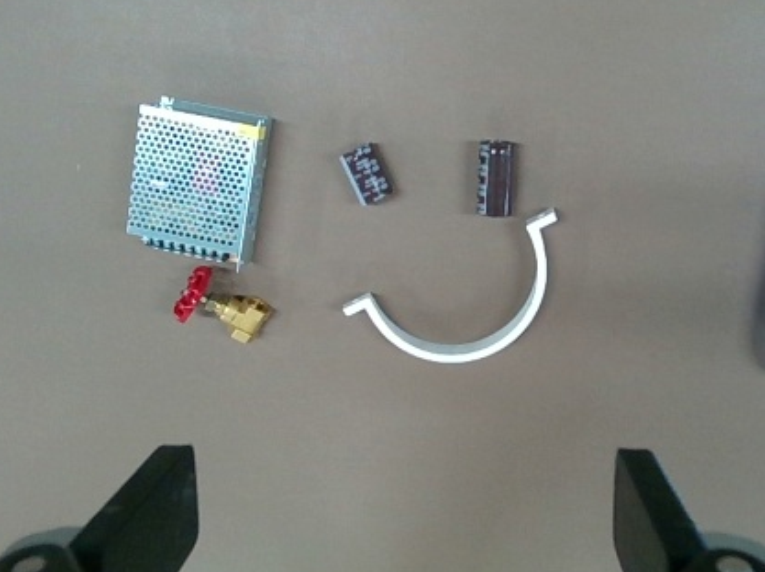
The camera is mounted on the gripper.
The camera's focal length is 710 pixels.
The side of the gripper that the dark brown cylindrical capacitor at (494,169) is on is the right.
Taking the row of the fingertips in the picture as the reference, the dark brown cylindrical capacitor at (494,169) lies above it.
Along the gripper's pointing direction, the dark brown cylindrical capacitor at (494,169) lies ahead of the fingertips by 428 millimeters.
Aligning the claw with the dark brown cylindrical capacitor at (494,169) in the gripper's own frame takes 46 millimeters to the right and 65 millimeters up.
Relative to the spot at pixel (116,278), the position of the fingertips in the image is lower.
